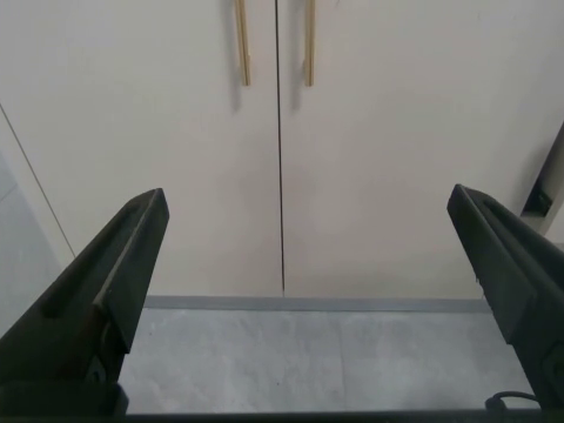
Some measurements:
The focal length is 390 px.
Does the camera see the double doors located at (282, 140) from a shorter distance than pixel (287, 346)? Yep
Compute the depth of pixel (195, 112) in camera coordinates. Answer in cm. The depth is 53.9 centimeters.
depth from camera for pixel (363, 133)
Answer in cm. That's 55.8 centimeters.
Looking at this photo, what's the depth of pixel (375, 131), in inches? Pixel (375, 131) sits about 21.8 inches away.
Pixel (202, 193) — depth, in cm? The camera is 62.7 centimeters from pixel (202, 193).
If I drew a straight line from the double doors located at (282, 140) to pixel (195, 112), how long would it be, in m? Somewhere around 0.130 meters.
